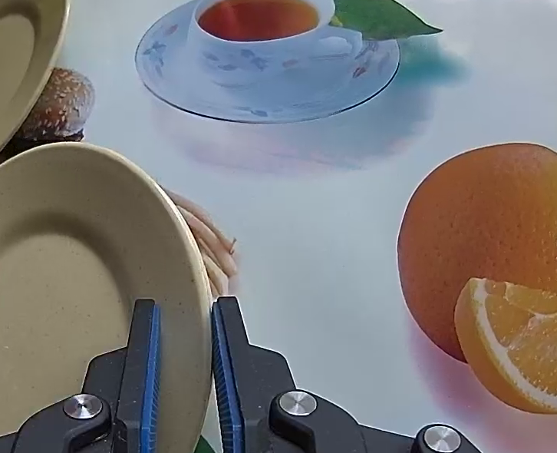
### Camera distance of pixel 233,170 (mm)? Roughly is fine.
about 157 mm

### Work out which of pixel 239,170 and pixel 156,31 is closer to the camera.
pixel 239,170

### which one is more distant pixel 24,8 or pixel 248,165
pixel 24,8

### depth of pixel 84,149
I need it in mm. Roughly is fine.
about 144 mm

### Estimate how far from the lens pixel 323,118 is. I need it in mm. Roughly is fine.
about 151 mm

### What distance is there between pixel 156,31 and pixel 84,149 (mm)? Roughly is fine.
about 75 mm

